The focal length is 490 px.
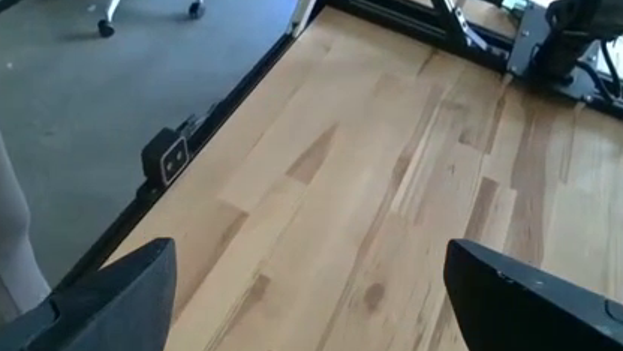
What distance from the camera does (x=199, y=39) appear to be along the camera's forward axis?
2.02 m

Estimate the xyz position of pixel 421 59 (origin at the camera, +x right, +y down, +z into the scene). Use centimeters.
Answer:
(16.7, -17.9, 76.1)

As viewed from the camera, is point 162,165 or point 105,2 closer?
point 162,165

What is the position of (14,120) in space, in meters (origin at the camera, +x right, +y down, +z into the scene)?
(-1.044, -0.192, 1.617)

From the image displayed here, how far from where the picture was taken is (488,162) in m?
0.65

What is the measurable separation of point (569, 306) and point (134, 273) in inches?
2.74

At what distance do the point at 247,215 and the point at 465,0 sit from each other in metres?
0.61

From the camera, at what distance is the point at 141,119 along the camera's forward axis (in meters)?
1.71

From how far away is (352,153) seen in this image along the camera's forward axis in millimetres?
619

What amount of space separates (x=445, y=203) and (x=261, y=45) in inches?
63.71

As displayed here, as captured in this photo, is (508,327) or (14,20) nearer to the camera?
(508,327)

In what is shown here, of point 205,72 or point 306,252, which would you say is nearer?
point 306,252

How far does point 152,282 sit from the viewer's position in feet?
0.28

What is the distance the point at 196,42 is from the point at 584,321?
2.09 meters

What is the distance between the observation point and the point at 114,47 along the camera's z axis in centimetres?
191.6

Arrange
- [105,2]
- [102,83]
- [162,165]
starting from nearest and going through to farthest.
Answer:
[162,165] < [102,83] < [105,2]

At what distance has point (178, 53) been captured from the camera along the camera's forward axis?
1.95 metres

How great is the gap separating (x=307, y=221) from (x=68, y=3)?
2.02 m

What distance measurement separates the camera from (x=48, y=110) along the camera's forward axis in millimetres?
1669

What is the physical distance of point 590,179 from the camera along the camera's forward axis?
0.66 m

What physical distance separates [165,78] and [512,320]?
1.90 meters

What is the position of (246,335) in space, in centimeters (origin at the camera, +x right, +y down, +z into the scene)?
(-6.2, 15.0, 45.4)

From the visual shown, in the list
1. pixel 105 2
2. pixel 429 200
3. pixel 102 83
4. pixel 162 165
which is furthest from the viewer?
pixel 105 2
